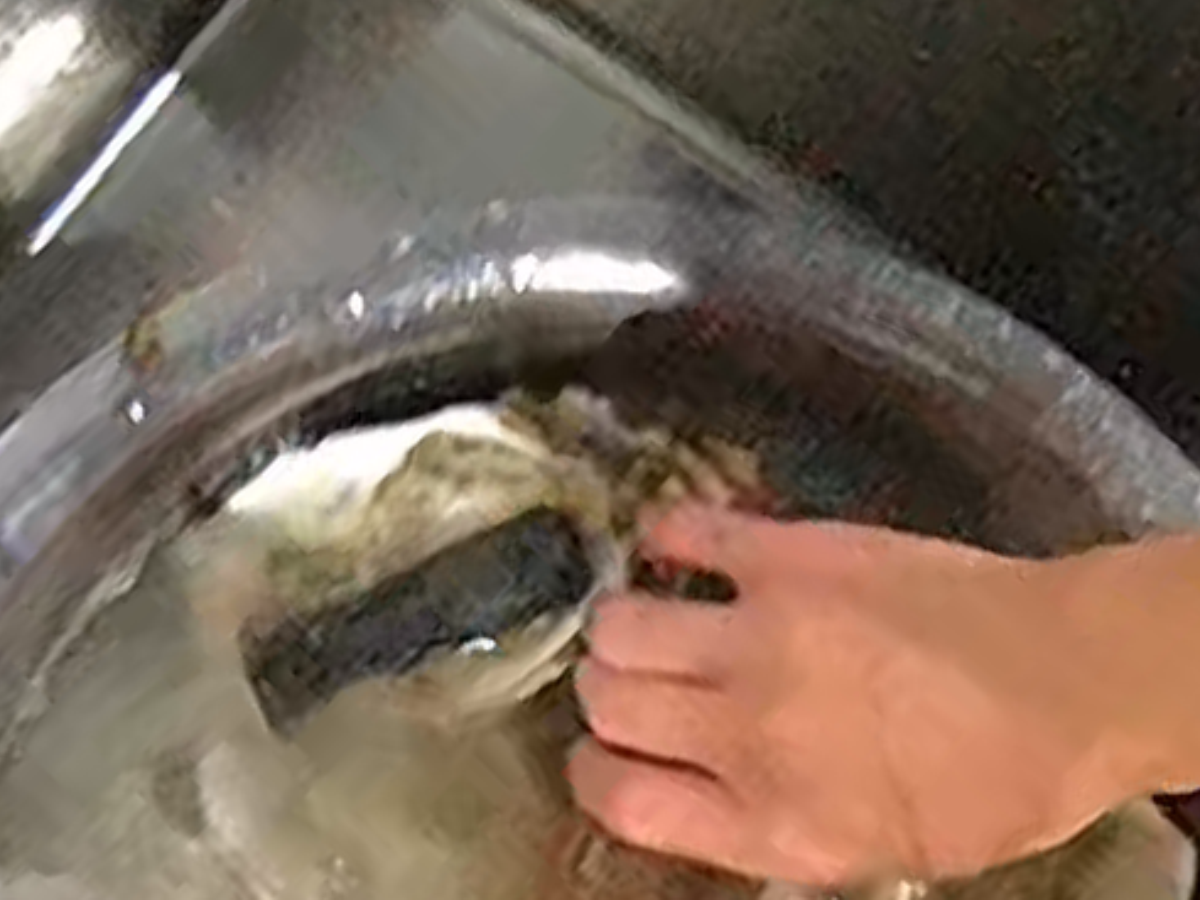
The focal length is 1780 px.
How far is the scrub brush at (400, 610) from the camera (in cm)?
51.6
